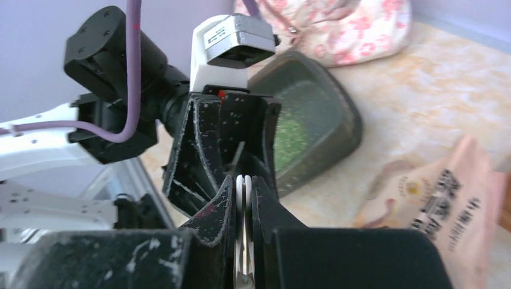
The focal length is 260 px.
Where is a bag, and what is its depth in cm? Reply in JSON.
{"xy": [438, 198], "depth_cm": 27.3}
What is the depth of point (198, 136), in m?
0.19
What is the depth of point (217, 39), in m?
0.19
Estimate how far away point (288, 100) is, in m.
0.60
